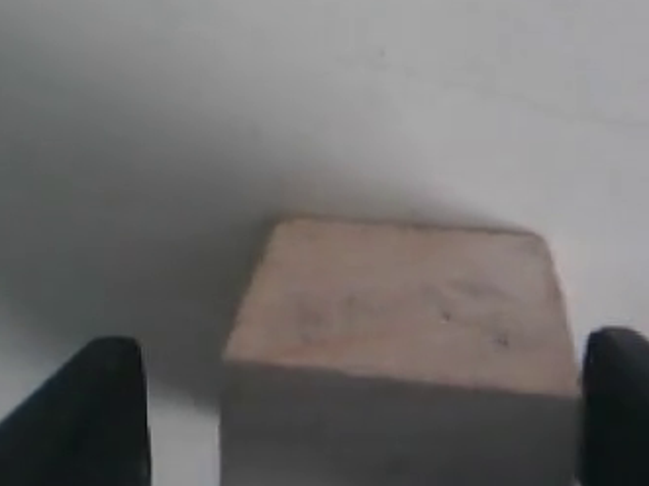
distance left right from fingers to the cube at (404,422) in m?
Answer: right 0.004
